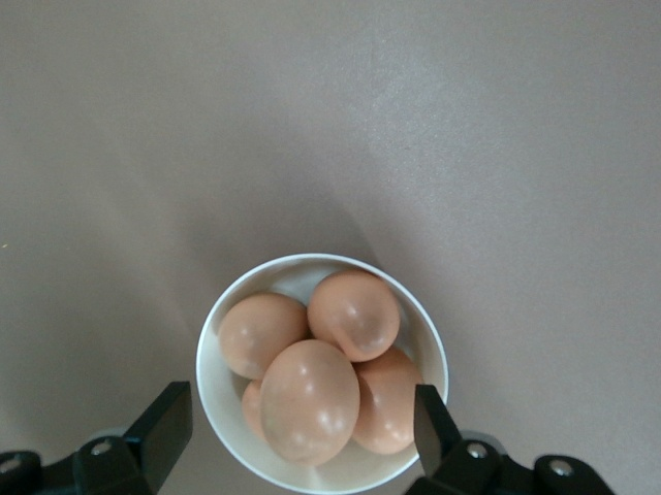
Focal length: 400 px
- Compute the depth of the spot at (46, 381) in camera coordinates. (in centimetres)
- 25.5 centimetres or so.
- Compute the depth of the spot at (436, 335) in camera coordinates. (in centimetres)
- 18.0 centimetres or so.
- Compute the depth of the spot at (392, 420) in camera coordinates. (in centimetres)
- 17.8 centimetres or so.
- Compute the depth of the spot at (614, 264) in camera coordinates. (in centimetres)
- 20.8 centimetres or so.
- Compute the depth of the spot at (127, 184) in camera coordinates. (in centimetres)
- 23.1 centimetres or so.
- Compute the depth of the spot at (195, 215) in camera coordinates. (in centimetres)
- 22.9 centimetres or so.
